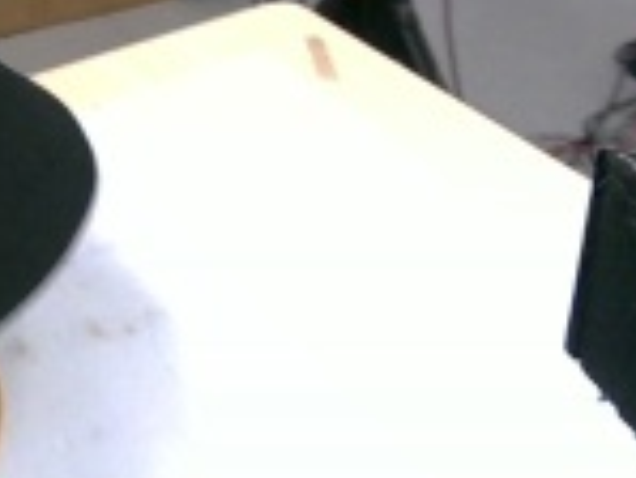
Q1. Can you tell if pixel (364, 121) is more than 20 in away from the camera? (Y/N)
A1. Y.

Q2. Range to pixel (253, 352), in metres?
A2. 0.446 m.

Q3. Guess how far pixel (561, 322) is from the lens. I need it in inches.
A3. 18.8 in.

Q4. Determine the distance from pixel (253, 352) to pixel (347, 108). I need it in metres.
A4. 0.244 m.

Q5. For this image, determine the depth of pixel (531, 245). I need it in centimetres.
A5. 52.4 cm.

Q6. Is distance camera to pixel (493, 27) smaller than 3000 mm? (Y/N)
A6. Y.

